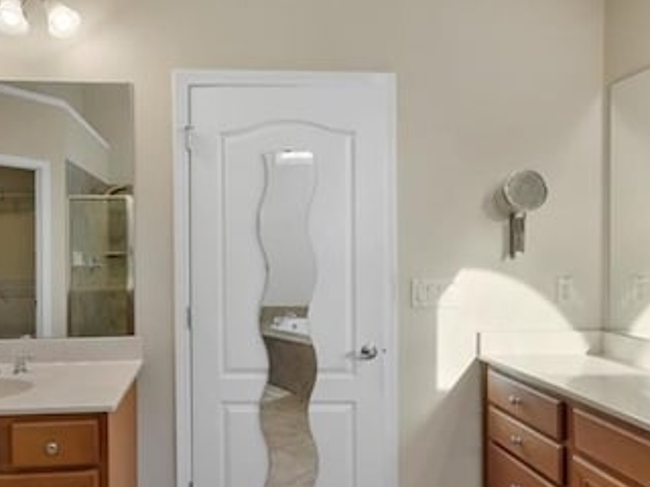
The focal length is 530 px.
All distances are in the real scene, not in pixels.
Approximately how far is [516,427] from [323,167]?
1298 millimetres

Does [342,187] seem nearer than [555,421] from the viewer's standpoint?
No

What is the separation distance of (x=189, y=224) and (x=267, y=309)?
494 mm

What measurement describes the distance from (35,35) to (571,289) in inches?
101

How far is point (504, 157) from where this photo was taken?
2.48 metres

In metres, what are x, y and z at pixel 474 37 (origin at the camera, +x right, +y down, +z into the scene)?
(0.63, -0.90, 2.46)

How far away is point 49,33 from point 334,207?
1.40 metres

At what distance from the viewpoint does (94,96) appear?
2.16 meters

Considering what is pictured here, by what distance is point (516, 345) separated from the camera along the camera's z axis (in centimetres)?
244

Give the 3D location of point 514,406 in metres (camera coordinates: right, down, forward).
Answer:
(0.73, 0.65, 2.17)

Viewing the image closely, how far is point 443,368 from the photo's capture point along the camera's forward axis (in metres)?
2.41

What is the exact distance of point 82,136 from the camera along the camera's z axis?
214 centimetres

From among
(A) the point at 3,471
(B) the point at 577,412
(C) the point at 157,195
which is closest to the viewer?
(A) the point at 3,471

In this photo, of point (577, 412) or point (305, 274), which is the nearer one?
point (577, 412)

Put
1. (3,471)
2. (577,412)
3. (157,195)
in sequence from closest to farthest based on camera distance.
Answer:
(3,471), (577,412), (157,195)

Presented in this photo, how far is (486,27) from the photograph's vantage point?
2.47 m

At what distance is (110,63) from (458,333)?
6.23 ft

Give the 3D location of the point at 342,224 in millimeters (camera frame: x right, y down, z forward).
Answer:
(59, -78, 2335)

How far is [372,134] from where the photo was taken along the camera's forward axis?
236cm

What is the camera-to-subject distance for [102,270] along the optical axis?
7.07 ft

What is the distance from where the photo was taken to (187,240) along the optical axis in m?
2.22

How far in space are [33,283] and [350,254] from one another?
135cm

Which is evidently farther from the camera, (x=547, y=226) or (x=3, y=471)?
(x=547, y=226)
